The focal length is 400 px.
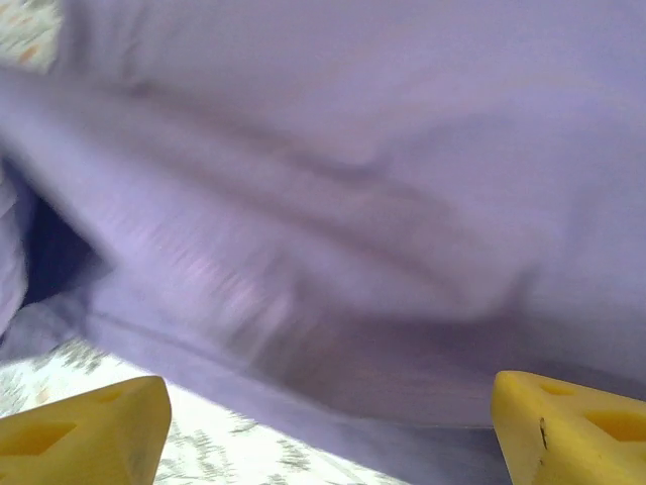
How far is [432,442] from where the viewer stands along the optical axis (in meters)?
0.163

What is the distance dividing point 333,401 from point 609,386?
0.367 ft

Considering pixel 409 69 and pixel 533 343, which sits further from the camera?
pixel 409 69

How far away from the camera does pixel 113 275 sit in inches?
10.18

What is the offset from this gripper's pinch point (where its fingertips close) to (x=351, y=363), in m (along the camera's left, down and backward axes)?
(-0.011, 0.022, -0.093)

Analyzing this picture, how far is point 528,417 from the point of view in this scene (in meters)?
0.079

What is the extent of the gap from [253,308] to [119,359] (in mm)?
93

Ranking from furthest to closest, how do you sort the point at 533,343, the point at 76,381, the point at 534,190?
1. the point at 76,381
2. the point at 534,190
3. the point at 533,343

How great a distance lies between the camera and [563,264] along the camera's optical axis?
17.1 cm

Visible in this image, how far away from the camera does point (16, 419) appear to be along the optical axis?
0.071 metres

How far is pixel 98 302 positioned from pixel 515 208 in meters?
0.254

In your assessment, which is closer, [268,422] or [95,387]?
[268,422]

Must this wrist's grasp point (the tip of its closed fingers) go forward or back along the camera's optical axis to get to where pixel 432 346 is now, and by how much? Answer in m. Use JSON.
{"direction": "forward", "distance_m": 0.084}

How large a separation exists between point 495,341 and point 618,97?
0.438ft

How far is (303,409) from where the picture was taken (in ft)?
0.610

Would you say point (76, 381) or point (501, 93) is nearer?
point (501, 93)

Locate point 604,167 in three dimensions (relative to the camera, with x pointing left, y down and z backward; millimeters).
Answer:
(-128, -35, -179)

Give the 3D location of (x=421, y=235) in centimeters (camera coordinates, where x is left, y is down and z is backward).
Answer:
(-4.8, -0.3, -19.8)

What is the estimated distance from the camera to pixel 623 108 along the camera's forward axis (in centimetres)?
18.6

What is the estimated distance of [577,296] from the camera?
6.47 inches

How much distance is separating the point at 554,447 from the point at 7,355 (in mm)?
327

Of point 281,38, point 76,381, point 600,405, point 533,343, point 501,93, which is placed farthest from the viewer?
point 281,38

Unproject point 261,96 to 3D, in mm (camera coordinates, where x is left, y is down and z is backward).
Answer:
(45, -101, -273)

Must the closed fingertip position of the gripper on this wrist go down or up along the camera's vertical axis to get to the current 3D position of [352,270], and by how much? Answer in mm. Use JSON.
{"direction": "up", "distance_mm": 21}

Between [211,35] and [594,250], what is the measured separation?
1.018 ft

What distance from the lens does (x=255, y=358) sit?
20.4 centimetres

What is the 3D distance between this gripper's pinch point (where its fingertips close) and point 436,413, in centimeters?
9.4
